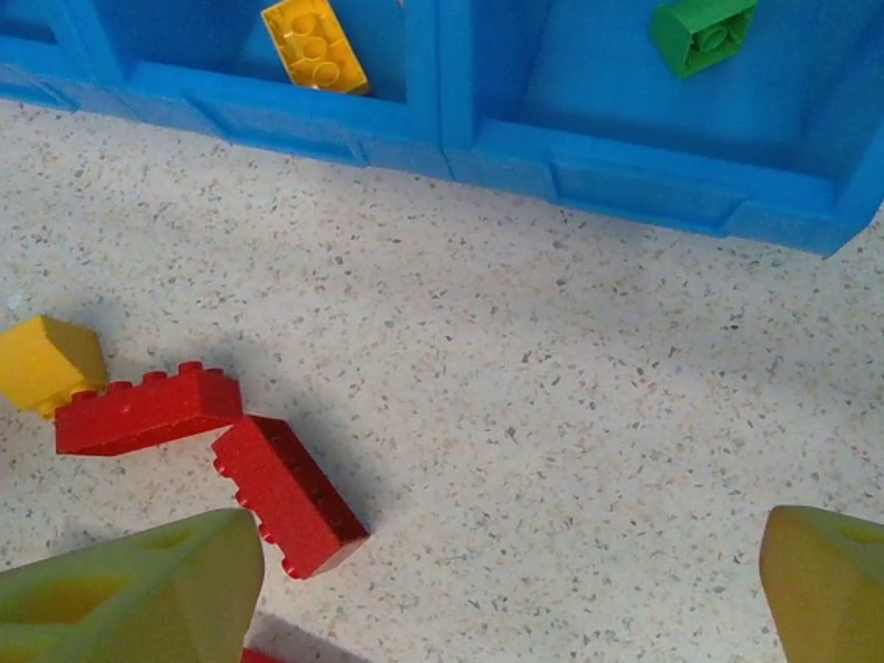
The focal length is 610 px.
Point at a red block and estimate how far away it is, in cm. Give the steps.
Pixel: (305, 517)
Opposite edges: (233, 425), (336, 564)
Apparent size = √((336 − 233)² + (564 − 425)²) = 173 px
Real size ≈ 6.6 cm
Depth = focal length × real size / apparent size = 610 × 6.6 / 173 = 23.3 cm
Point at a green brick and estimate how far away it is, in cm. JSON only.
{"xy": [701, 30], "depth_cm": 26.1}
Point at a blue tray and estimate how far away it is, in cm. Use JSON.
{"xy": [520, 80], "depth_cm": 27.0}
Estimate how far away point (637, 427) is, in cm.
24.8
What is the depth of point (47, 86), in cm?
27.6
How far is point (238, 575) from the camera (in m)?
0.087
